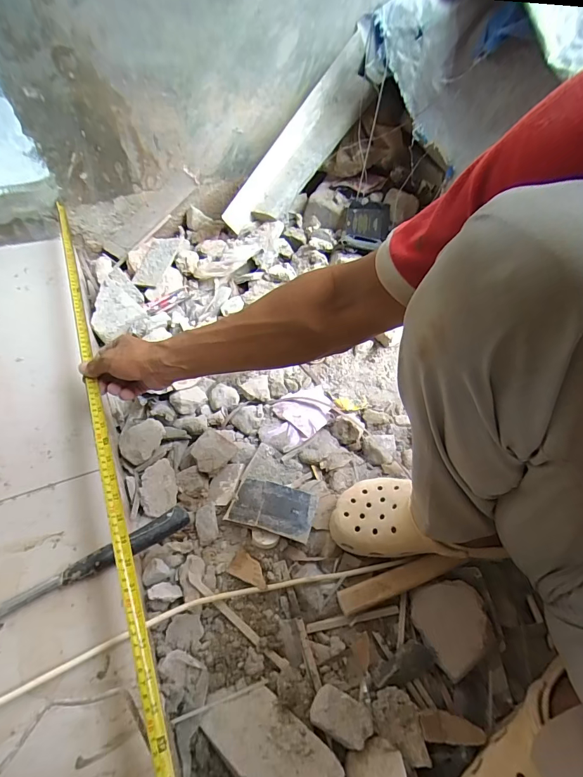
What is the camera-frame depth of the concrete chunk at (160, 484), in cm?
59.5
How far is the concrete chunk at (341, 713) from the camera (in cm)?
43.4
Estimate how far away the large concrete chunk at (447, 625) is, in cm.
48.2
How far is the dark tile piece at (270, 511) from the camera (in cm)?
57.1
